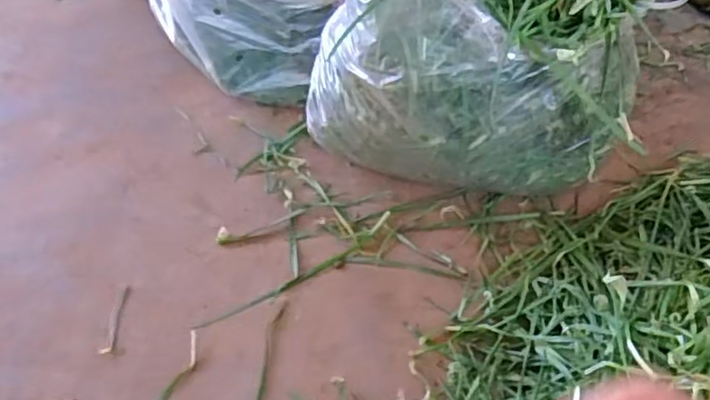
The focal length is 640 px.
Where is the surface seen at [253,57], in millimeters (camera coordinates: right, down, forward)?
(-180, -272, 1350)

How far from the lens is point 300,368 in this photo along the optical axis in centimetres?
92.4

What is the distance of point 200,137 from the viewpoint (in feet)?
4.334

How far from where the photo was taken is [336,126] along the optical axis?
1.104 m

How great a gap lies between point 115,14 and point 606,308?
135.5cm

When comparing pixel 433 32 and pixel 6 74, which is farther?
pixel 6 74

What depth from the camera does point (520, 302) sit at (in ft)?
2.997

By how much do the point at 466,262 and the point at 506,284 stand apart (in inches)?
3.08

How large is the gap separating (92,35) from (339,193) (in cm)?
82.3

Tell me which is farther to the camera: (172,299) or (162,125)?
(162,125)

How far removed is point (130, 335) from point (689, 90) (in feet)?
3.706

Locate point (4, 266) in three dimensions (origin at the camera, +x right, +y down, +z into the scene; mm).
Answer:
(-512, 106, 1125)

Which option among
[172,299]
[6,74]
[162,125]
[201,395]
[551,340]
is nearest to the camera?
[551,340]

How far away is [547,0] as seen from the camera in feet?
2.784

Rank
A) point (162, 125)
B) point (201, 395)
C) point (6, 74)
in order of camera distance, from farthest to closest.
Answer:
point (6, 74) > point (162, 125) > point (201, 395)

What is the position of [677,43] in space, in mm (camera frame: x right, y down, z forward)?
(745, -368, 1389)

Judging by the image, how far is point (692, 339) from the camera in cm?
68.5

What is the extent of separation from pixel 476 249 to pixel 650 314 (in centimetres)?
33.9

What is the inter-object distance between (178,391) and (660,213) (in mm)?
760

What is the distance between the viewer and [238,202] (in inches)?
46.14

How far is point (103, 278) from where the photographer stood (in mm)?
1091

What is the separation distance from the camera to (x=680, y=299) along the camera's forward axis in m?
0.743

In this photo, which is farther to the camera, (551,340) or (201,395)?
(201,395)
